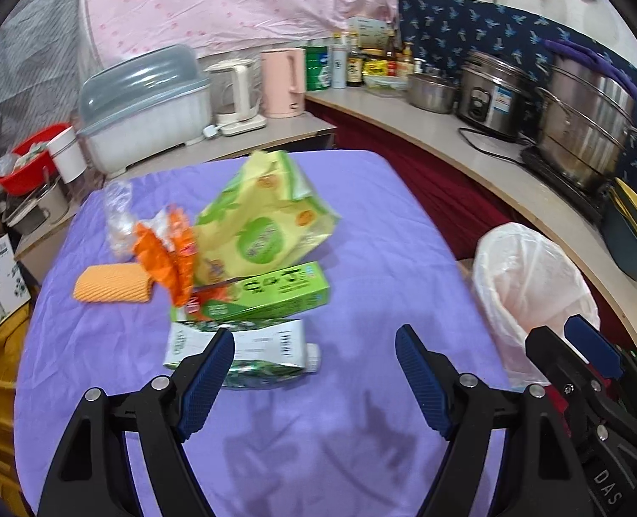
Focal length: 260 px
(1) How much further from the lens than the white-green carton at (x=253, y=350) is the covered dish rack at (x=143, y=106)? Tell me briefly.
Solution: Around 26.3 cm deeper.
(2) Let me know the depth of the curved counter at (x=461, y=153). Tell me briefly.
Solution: Somewhere near 49.3 cm.
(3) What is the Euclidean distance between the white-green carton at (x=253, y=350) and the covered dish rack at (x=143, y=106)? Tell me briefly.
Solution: Around 64.7 cm, point to point.
